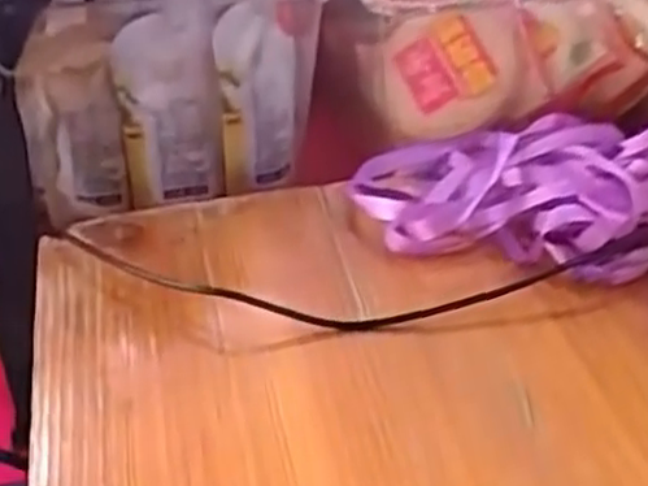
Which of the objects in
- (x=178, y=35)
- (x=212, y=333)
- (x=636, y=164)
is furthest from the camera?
(x=178, y=35)

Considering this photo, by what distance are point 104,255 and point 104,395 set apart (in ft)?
0.31

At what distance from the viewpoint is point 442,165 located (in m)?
0.51

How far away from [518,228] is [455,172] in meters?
0.05

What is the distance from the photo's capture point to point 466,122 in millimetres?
530

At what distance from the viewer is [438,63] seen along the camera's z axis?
1.775ft

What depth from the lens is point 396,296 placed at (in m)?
0.47

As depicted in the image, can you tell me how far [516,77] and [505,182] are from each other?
0.09 metres

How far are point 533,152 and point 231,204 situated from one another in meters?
0.16

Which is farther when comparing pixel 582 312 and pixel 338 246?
pixel 338 246

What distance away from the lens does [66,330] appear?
42.6 centimetres

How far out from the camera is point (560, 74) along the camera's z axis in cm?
53.0

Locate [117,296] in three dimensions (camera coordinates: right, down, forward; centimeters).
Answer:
(-9.6, 2.5, 43.6)

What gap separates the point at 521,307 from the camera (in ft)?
1.37

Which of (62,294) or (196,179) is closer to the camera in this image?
(62,294)

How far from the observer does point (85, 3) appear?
0.48 m

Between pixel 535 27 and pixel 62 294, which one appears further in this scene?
pixel 535 27

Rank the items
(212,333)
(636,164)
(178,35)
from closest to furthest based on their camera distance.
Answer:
(212,333) < (636,164) < (178,35)

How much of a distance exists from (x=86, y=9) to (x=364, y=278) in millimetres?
198

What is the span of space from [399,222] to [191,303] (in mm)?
115

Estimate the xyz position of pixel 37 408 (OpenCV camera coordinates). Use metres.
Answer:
(-0.118, 0.068, 0.385)

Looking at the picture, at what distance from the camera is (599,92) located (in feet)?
1.77

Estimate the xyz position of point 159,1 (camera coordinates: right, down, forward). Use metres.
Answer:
(-0.087, -0.128, 0.496)
